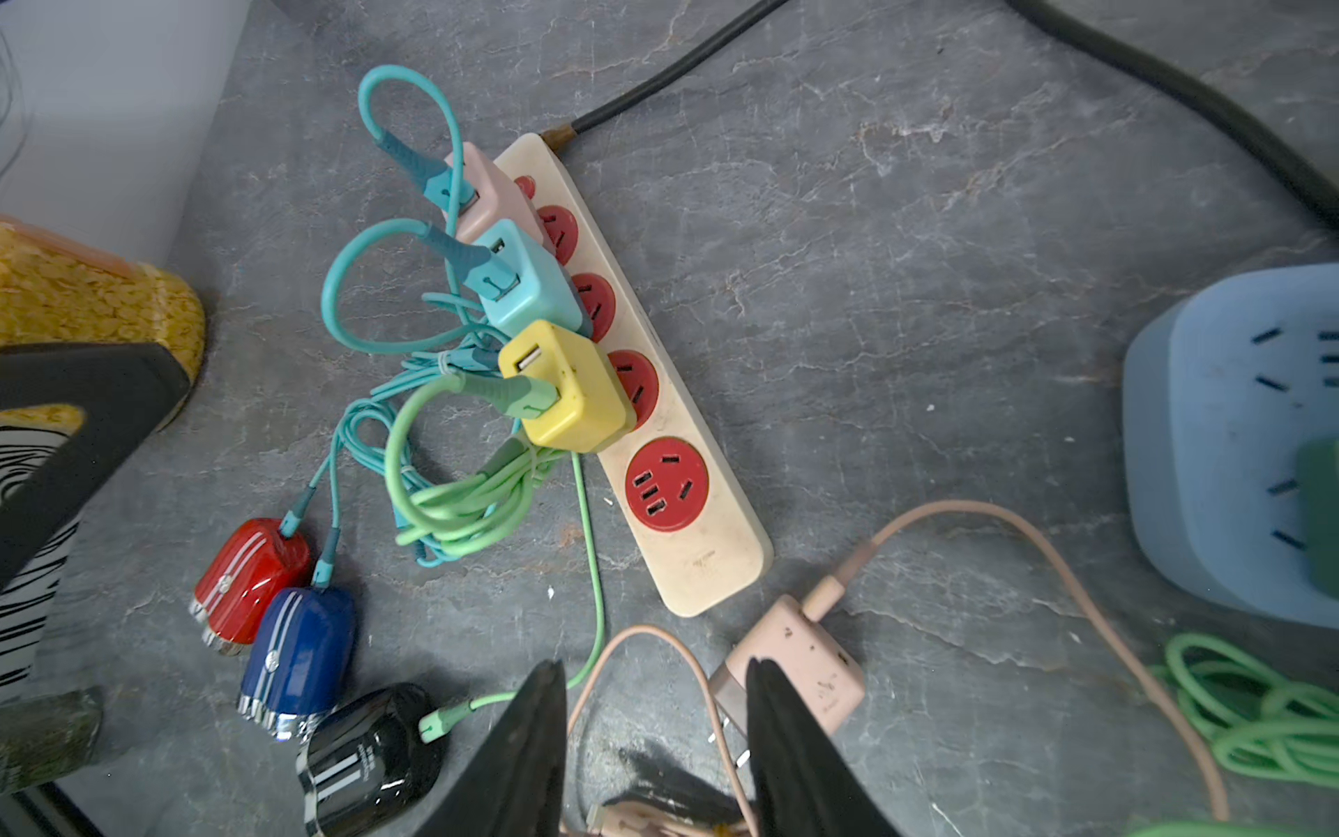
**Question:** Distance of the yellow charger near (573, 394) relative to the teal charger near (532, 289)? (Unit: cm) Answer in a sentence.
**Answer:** The yellow charger near (573, 394) lies at a distance from the teal charger near (532, 289) of about 4.4 cm.

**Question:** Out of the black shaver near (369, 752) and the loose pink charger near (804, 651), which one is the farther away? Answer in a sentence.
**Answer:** Given the black shaver near (369, 752) and the loose pink charger near (804, 651), the farther one from the lens is the black shaver.

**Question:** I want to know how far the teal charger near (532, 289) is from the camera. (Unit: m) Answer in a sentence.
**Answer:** The teal charger near (532, 289) has a depth from the camera of 0.176 m.

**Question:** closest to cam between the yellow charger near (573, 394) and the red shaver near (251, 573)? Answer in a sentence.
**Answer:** Of the yellow charger near (573, 394) and the red shaver near (251, 573), the lower depth value goes to the yellow charger.

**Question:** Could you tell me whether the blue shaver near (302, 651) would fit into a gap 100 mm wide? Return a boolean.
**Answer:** true

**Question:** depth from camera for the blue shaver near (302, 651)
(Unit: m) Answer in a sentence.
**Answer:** The blue shaver near (302, 651) lies at roughly 0.254 m from the camera.

